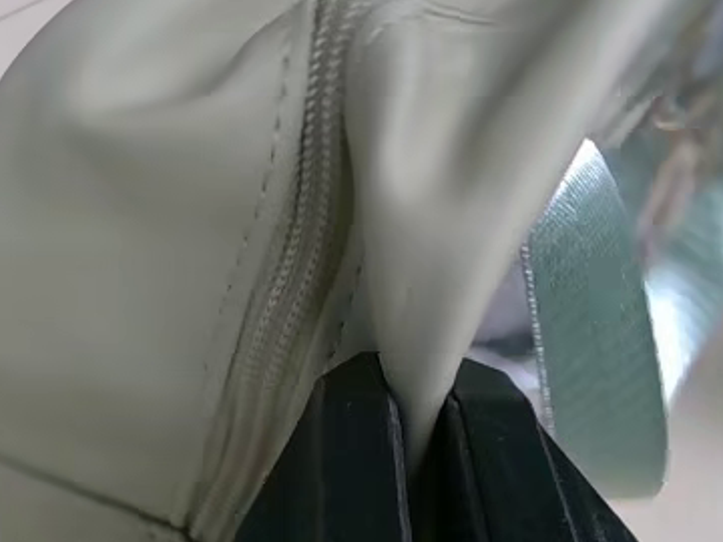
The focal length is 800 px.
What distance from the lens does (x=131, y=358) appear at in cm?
10.6

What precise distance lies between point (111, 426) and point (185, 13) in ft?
0.196

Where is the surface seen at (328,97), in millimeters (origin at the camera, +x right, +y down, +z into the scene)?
(-4, -21, 98)

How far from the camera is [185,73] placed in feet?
0.355

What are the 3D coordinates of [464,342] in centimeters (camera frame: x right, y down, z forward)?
(1.1, 0.8, 8.2)

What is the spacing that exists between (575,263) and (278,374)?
0.140 feet

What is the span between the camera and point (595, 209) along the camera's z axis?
10.9 centimetres

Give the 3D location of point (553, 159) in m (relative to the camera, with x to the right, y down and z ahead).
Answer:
(0.022, -0.013, 0.092)

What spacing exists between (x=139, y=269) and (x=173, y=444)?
2.4cm

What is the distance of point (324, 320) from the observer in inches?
3.89

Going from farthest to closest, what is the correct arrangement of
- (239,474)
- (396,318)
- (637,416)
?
1. (637,416)
2. (239,474)
3. (396,318)

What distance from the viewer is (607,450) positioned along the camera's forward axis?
0.129 m

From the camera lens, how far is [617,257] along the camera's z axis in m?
0.113

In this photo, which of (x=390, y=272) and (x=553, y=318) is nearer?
(x=390, y=272)

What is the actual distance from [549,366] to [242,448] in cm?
4.6

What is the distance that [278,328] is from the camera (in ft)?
0.328

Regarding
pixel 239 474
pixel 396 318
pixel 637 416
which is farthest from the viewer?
pixel 637 416

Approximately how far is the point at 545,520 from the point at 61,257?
0.074 metres

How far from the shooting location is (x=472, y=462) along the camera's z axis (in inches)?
2.74

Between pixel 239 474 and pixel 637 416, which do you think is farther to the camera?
pixel 637 416

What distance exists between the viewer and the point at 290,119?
0.322ft

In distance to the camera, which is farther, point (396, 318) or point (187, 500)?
point (187, 500)

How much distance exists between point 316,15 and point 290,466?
0.198 ft
